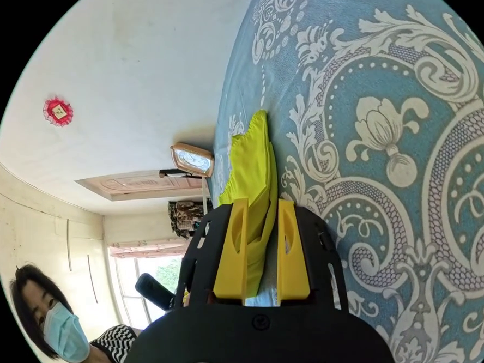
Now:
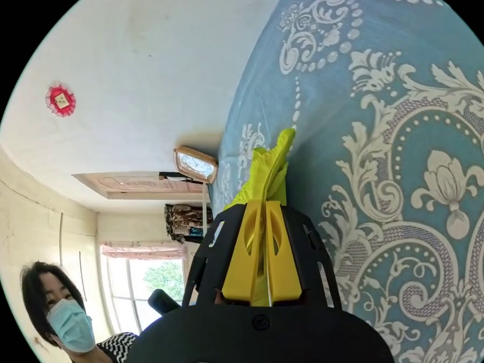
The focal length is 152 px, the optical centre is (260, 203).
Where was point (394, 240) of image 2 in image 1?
[336, 198]
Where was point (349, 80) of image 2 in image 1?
[295, 59]
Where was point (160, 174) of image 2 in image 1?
[160, 172]
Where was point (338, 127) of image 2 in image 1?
[287, 103]
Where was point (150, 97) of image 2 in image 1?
[143, 99]
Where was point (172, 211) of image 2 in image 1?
[175, 207]
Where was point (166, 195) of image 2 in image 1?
[168, 193]
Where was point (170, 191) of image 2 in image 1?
[172, 188]
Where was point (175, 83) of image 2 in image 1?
[165, 83]
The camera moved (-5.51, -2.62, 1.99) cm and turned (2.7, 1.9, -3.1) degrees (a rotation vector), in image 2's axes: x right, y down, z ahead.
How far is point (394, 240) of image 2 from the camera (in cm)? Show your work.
In image 1: (336, 198)
Lens distortion: too large to triangulate
Estimated depth ≈ 9.7 cm
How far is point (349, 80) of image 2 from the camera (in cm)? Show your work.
In image 1: (295, 59)
Lens distortion: too large to triangulate
Estimated depth ≈ 12.3 cm
